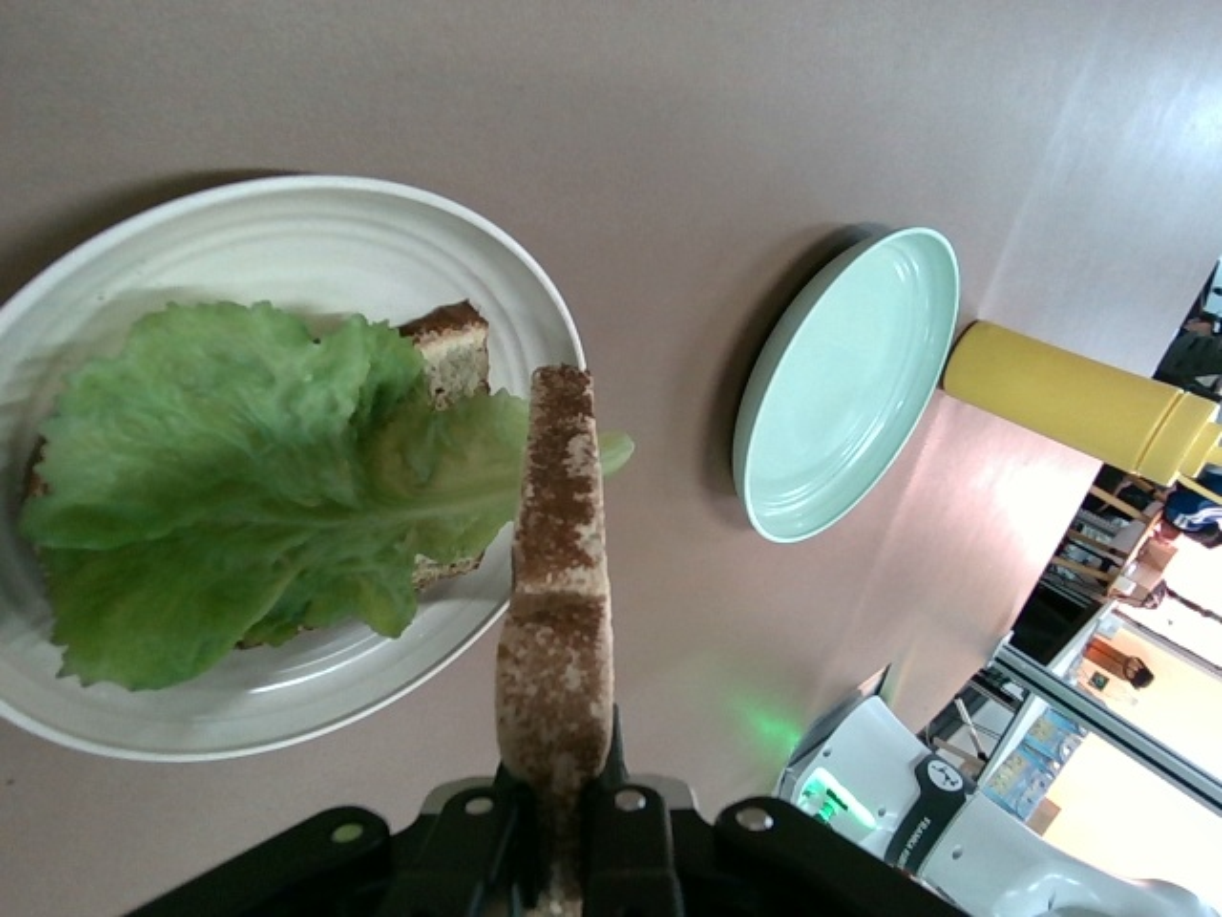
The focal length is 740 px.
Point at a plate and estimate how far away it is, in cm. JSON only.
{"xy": [842, 383], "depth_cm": 46.7}
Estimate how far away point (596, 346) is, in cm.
31.5
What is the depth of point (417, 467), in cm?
23.8
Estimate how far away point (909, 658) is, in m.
0.95
